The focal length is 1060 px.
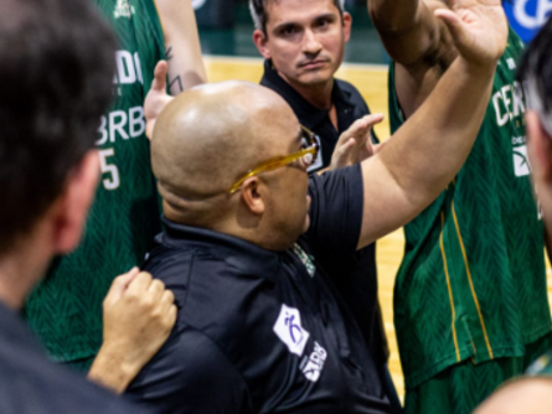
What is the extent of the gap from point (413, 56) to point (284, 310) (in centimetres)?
114

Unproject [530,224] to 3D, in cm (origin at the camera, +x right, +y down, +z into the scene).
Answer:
(73, 5, 302)

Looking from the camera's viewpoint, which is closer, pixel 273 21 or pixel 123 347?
pixel 123 347

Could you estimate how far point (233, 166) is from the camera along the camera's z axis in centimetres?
211

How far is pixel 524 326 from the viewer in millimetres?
2969

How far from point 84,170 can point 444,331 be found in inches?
78.2

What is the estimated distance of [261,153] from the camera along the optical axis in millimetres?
2130

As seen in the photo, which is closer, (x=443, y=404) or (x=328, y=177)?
(x=328, y=177)

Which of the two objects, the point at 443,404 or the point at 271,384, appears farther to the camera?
the point at 443,404

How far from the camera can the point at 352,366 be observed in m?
2.24

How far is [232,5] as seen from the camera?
12116 mm

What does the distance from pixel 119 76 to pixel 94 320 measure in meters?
0.69

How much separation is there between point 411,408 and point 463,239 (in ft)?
1.72

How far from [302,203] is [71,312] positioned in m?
1.08

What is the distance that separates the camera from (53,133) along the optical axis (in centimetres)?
107

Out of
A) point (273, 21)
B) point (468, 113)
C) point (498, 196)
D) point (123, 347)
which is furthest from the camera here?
point (273, 21)

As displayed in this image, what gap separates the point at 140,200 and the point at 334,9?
1.16 metres

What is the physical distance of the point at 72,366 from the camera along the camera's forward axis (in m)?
3.09

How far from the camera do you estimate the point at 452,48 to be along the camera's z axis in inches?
119

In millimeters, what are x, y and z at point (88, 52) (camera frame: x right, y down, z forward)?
(-191, -158, 1093)

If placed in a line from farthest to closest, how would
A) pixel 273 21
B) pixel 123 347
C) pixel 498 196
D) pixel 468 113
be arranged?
pixel 273 21
pixel 498 196
pixel 468 113
pixel 123 347

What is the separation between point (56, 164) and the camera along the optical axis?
1.09m

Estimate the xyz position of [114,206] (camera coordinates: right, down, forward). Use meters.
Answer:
(-0.45, 0.00, 3.02)
